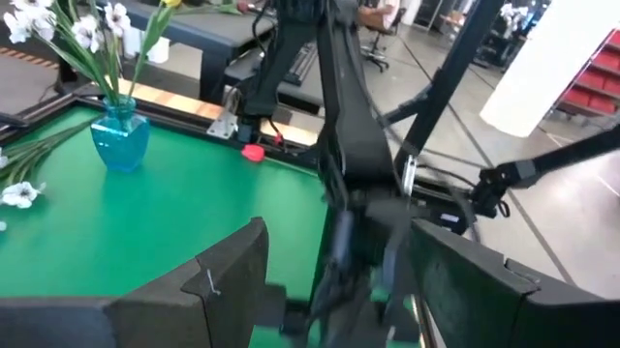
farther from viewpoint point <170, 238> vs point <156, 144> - point <156, 144>
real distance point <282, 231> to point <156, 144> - 0.32 m
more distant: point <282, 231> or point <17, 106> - point <17, 106>
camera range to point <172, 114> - 0.72 m
